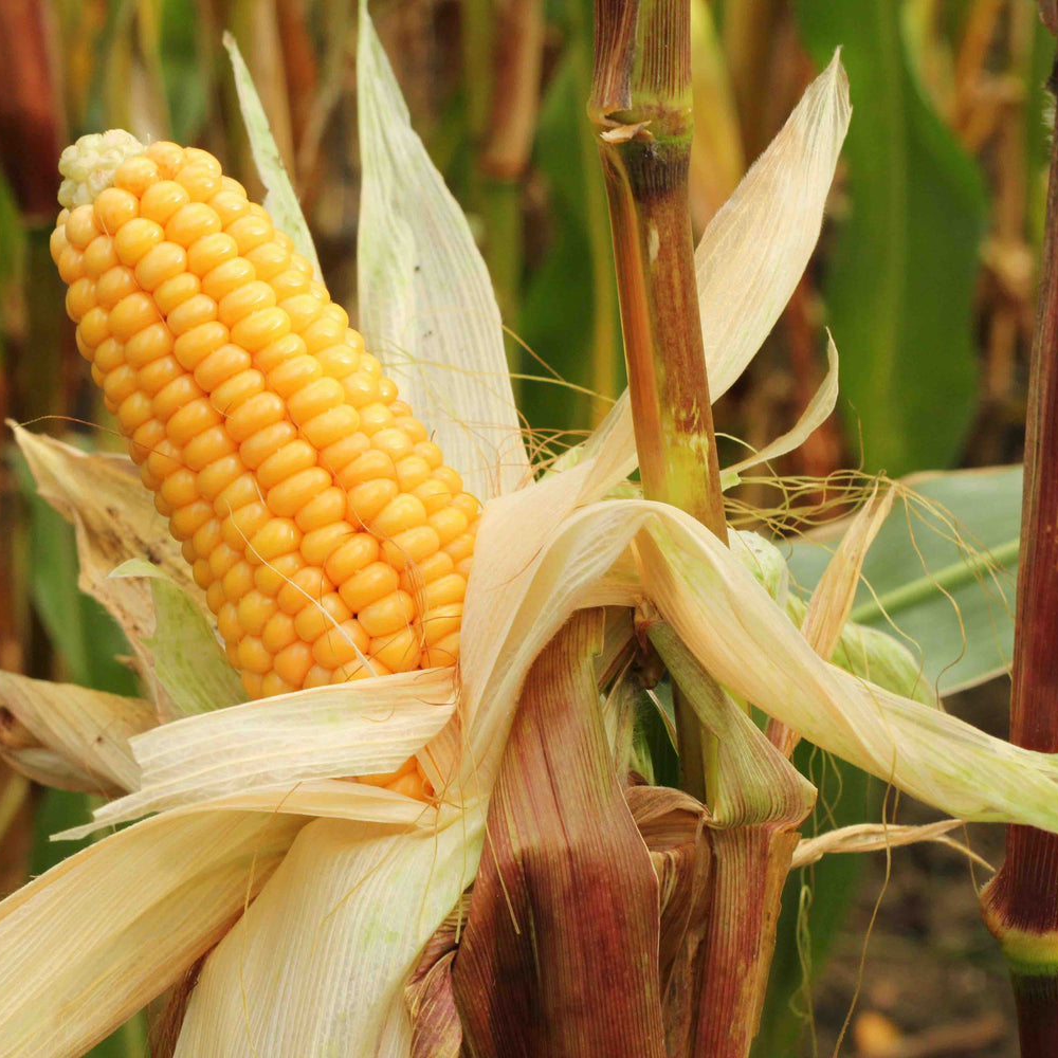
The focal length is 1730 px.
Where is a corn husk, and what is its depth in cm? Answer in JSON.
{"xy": [752, 254], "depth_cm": 36.2}
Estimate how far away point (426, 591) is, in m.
0.362
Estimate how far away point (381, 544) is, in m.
0.361
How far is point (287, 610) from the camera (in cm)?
36.2
